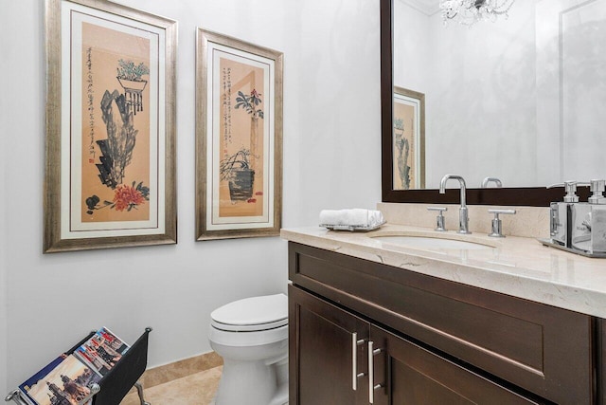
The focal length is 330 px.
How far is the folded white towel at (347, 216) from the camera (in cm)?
117.4
